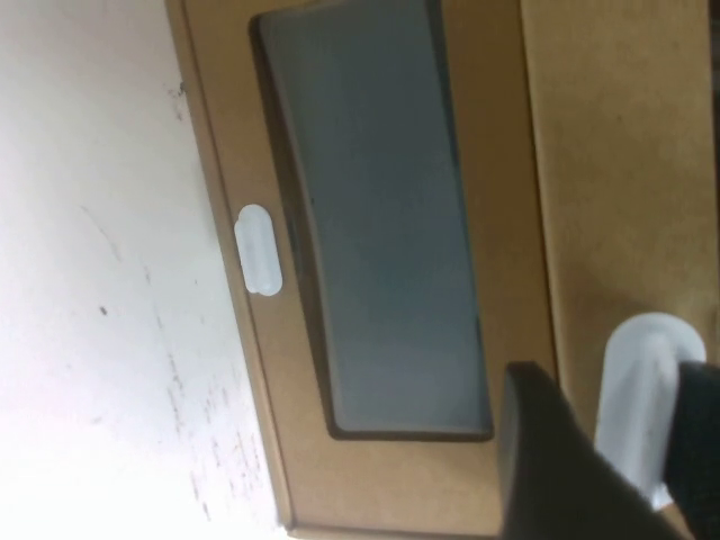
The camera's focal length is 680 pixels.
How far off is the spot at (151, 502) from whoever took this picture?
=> 24.3 centimeters
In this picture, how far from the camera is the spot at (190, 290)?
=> 27.8 centimeters
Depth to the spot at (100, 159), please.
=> 23.5 centimeters
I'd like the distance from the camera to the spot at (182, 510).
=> 25.9 centimeters
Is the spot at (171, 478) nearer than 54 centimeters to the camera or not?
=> yes
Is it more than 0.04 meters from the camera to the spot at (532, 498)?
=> yes
